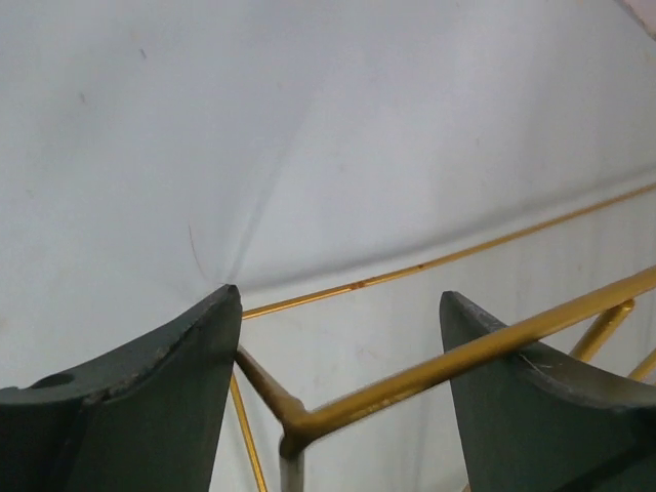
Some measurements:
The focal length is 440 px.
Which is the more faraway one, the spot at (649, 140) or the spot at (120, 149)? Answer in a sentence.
The more distant is the spot at (649, 140).
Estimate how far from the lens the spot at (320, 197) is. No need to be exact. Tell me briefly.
Looks like 30 centimetres.
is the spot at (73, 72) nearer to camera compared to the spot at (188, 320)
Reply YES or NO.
NO
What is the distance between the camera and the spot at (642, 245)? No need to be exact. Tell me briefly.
Roughly 40 centimetres.
